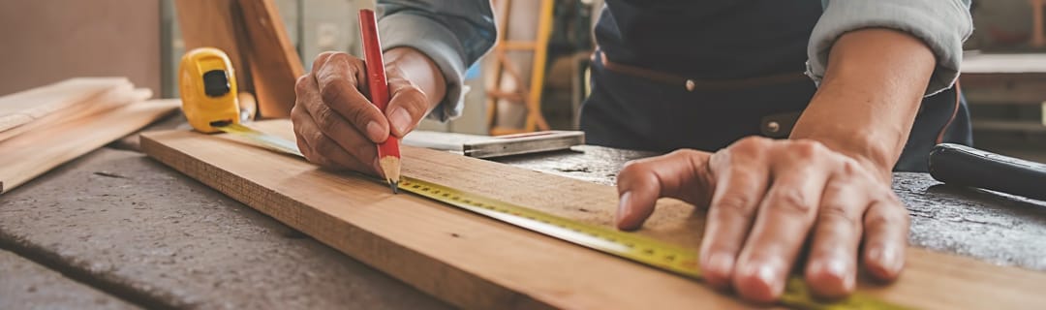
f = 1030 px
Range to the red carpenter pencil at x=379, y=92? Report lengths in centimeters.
around 85.0 cm
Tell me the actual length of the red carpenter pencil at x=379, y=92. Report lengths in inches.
around 5.8 in
